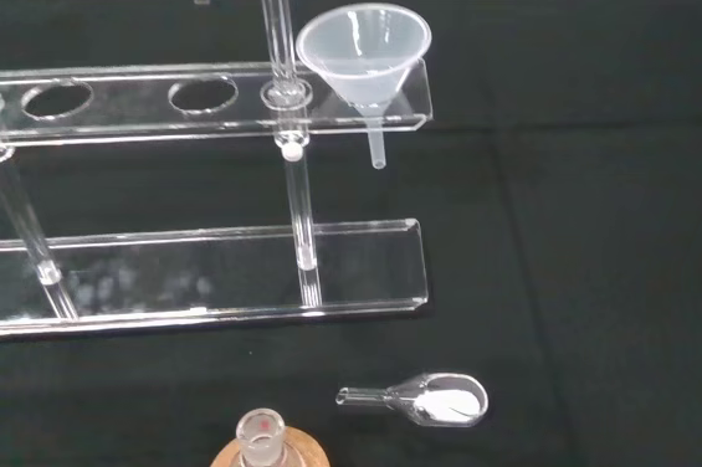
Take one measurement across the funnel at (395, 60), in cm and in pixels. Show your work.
Physical size ≈ 6.9 cm
Endpoints: (342, 97), (430, 37)
Size in the image = sqrt((430 - 342)^2 + (97 - 37)^2) = 107 px
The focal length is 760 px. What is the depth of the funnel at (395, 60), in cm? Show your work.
Distance from the camera = focal length * physical size / size in the image = 760 * 6.9 / 107 = 49.0 cm
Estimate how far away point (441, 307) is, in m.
0.607
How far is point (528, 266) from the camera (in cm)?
64.1
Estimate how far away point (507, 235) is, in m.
0.669
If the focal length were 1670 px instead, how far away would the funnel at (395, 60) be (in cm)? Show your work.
Distance from the camera = focal length * physical size / size in the image = 1670 * 6.9 / 107 = 107.7 cm
